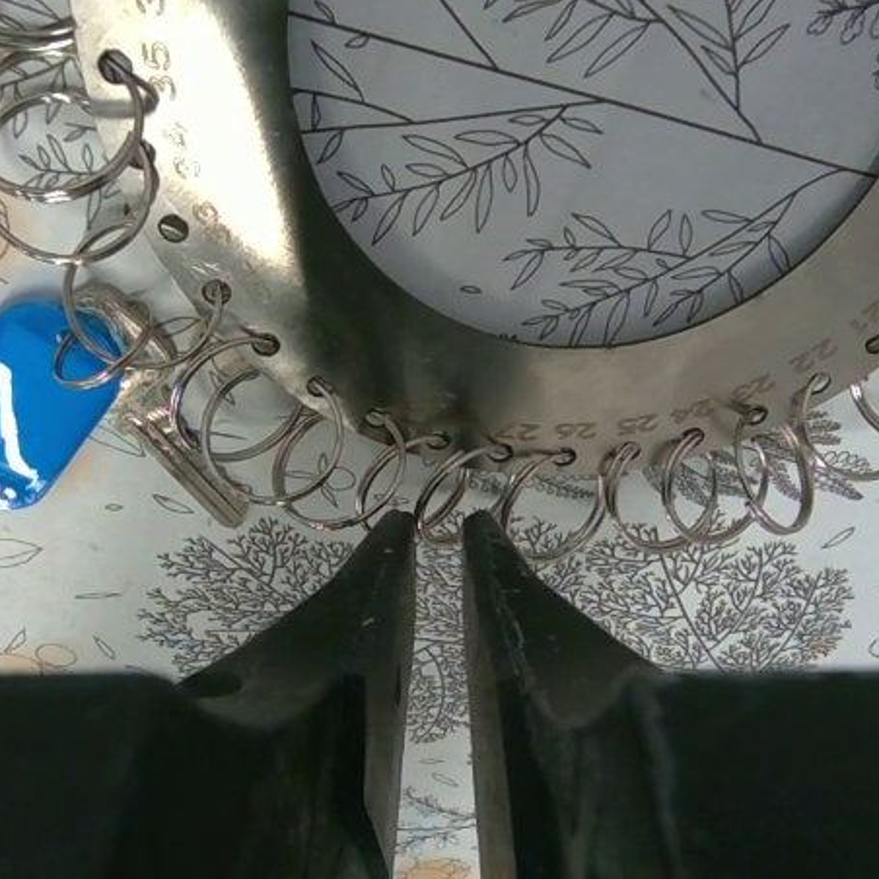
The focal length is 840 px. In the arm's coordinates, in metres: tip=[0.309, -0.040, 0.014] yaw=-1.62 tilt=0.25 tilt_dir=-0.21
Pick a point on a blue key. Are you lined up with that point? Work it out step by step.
Blue key: pixel (12, 422)
Where the gripper would land: (435, 489)
Gap right in the image ≈ -0.070 m
Gap up in the image ≈ 0.022 m
Image right, in the arm's axes = (cos(yaw), sin(yaw)) = (cos(-1.62), sin(-1.62)) = (-0.049, -0.999)
Image up, in the arm's axes = (-sin(yaw), cos(yaw)) = (0.999, -0.049)
Move = gap right · image right + gap up · image up = -0.070 · (-0.049, -0.999) + 0.022 · (0.999, -0.049) = (0.025, 0.069) m
New position = tip + move = (0.309, -0.040) + (0.025, 0.069) = (0.334, 0.029) m
Distance to move = √(0.025² + 0.069²) = 0.073 m
Lined up (within 0.02 m)? 0.073 ≥ 0.02, so no
